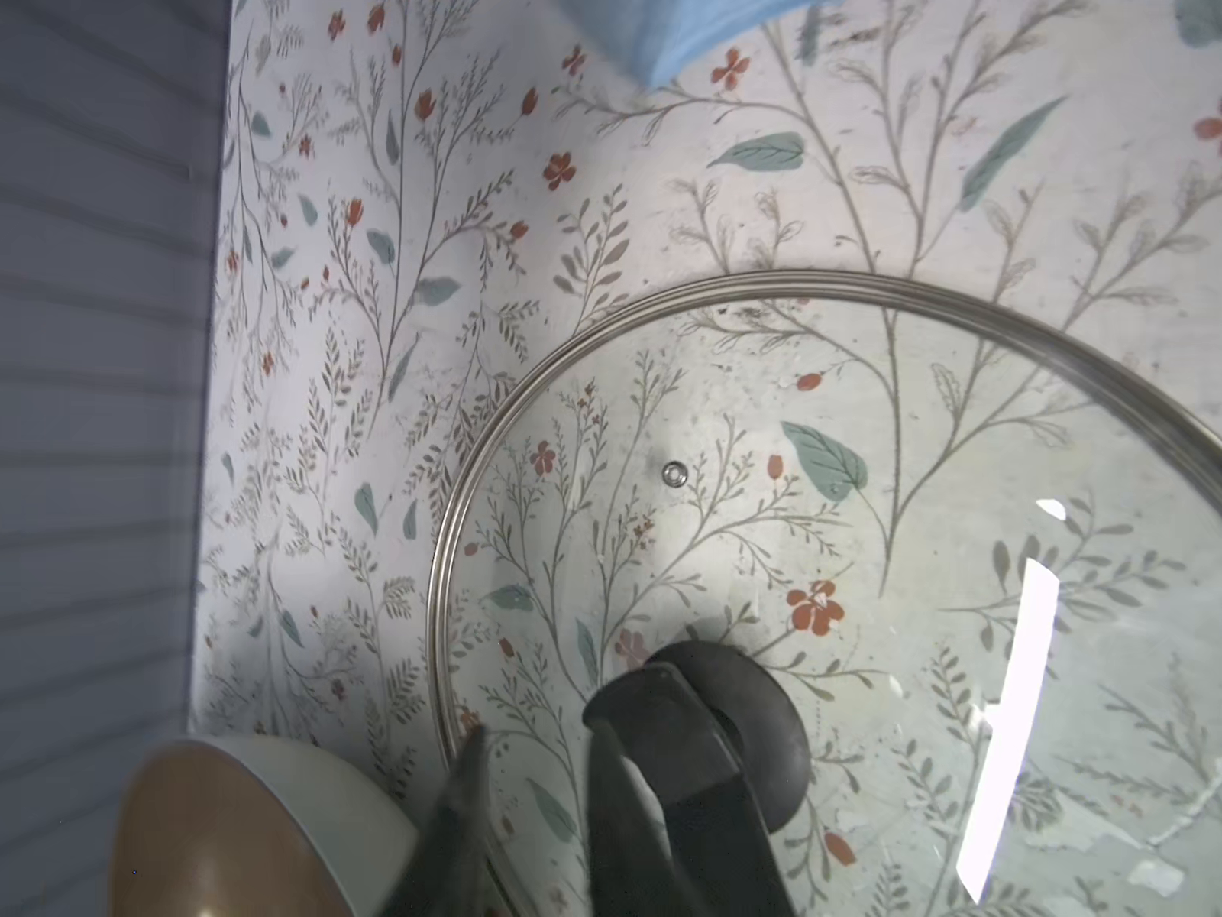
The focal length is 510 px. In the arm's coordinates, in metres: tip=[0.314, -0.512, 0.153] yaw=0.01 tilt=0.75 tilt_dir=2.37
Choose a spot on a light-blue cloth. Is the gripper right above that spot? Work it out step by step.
Light-blue cloth: pixel (664, 43)
Spot straight below the gripper: (717, 600)
Gap right in the image ≈ -0.016 m
Gap up in the image ≈ 0.216 m
Image right, in the arm's axes = (cos(yaw), sin(yaw)) = (cos(0.01), sin(0.01)) = (1.000, 0.010)
Image up, in the arm's axes = (-sin(yaw), cos(yaw)) = (-0.010, 1.000)
Move = gap right × image right + gap up × image up = -0.016 × (1.000, 0.010) + 0.216 × (-0.010, 1.000) = (-0.018, 0.216) m
Target = tip + move = (0.314, -0.512) + (-0.018, 0.216) = (0.296, -0.296) m
Length of the move = √((-0.018)² + 0.216²) = 0.217 m
Lined up (within 0.02 m)? 0.217 ≥ 0.02, so no
